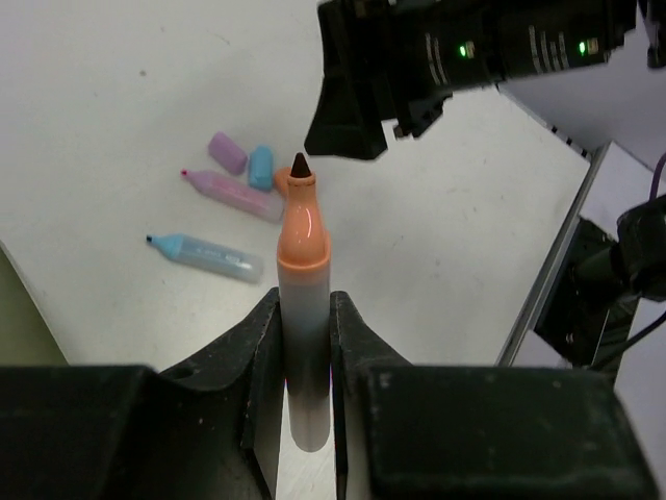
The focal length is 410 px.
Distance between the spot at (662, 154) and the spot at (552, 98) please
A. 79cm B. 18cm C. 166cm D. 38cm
B

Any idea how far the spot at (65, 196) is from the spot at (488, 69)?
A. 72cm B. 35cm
B

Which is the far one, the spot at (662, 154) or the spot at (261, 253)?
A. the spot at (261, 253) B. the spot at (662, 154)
B

